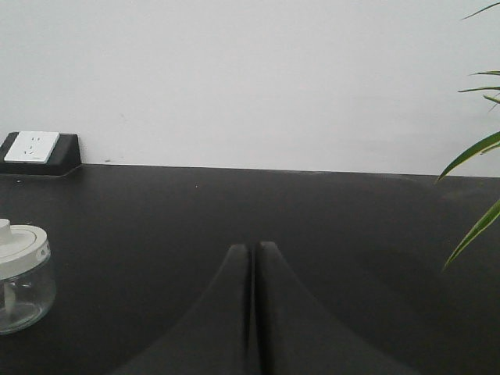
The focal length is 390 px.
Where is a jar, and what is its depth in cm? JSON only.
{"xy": [21, 278], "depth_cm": 35.1}
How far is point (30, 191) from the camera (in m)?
0.714
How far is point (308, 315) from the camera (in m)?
0.080
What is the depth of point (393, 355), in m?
0.353
